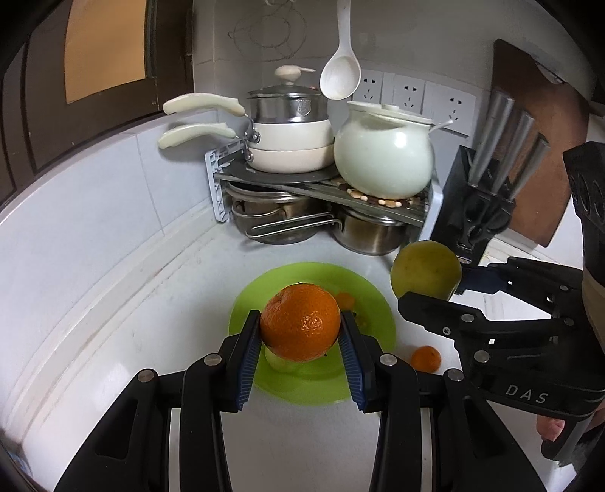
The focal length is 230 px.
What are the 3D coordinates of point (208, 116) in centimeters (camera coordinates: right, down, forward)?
(-17.6, -27.1, 36.7)

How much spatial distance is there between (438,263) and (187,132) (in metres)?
0.367

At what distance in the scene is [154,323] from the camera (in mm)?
296

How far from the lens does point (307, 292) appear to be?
10.8 cm

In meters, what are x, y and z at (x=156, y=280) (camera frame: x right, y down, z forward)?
(-0.259, 0.044, 0.362)

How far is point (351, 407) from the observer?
0.223 metres

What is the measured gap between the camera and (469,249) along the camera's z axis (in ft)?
0.982

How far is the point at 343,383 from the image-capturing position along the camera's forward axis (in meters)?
0.234

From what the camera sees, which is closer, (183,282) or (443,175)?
(183,282)

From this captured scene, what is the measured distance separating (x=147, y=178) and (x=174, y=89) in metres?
0.204

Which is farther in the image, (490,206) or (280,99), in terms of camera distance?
(280,99)

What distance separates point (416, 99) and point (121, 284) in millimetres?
634

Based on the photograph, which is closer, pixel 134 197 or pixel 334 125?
pixel 134 197

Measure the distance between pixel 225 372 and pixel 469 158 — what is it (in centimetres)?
37.3

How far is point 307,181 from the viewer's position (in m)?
0.348

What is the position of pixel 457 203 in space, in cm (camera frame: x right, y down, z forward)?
(21.7, -7.3, 26.2)

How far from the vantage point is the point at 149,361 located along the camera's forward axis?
0.818 feet

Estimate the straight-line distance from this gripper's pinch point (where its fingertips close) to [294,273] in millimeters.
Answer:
233

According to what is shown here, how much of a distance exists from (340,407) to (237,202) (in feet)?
1.136

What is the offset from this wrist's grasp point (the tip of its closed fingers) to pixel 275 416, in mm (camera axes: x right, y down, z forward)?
(-28, 145, 85)

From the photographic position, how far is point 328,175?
36.1 cm

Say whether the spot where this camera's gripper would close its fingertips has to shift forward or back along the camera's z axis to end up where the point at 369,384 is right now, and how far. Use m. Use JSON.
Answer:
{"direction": "back", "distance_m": 0.062}

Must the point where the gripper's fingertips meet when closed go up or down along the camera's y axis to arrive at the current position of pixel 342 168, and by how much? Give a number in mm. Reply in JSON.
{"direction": "up", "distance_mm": 159}

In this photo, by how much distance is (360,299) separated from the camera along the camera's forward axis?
1.082 feet

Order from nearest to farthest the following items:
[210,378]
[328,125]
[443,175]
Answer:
1. [210,378]
2. [328,125]
3. [443,175]

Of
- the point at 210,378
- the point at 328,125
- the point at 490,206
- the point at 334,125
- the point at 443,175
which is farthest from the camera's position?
the point at 334,125

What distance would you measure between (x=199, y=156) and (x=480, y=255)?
0.533 metres
